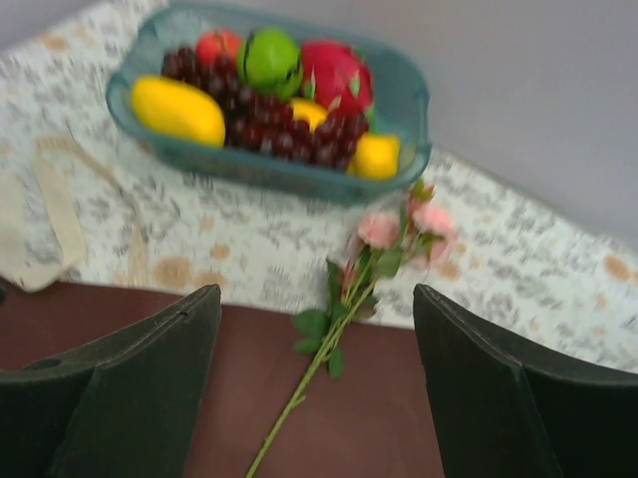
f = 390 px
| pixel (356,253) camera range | 44 cm |
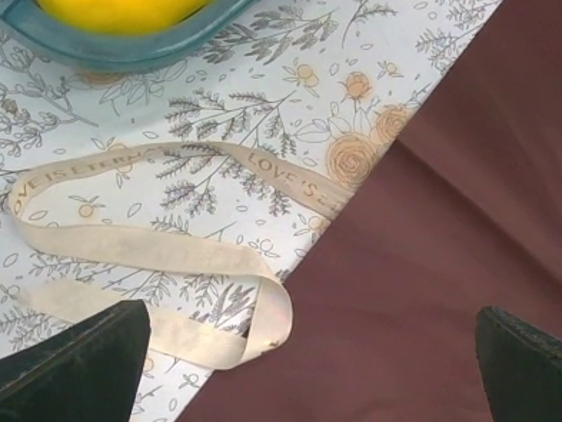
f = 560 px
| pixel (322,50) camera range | 40 cm |
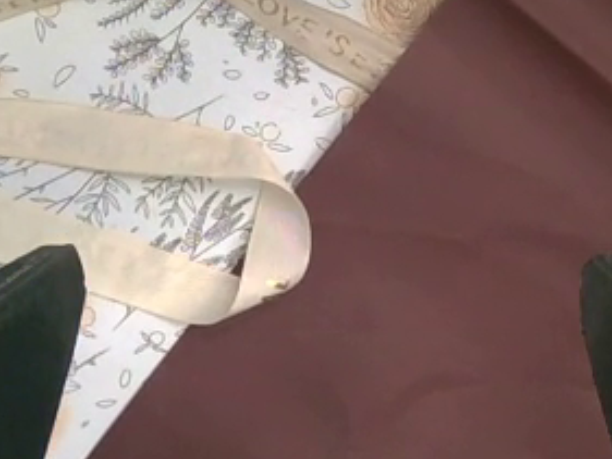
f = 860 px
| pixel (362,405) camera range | 37 cm |
